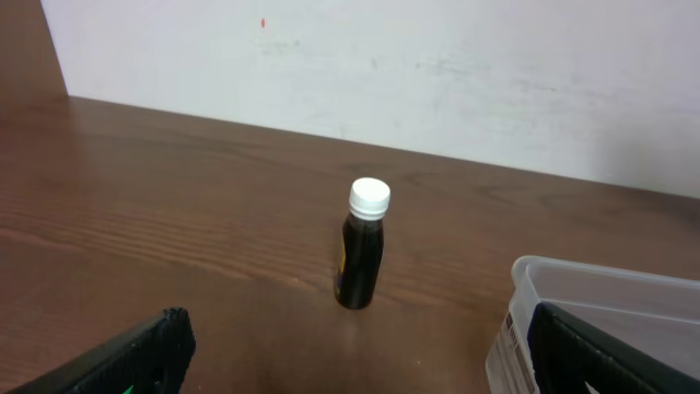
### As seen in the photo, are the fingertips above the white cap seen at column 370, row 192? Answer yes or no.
no

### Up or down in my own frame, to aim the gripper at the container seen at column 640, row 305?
down

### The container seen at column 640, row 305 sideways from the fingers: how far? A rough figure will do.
right by 20 cm

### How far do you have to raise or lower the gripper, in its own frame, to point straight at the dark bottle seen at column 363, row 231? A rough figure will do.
down by 7 cm

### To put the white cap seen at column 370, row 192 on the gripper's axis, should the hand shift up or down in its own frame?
down

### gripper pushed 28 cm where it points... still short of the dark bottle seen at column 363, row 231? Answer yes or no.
no

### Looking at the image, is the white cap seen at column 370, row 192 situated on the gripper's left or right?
right

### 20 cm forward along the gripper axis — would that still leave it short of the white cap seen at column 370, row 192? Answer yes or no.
no

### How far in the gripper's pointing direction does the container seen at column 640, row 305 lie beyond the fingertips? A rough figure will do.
12 cm

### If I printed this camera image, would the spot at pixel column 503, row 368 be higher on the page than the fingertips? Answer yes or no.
no

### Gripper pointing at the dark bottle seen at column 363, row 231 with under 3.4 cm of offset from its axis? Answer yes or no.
no

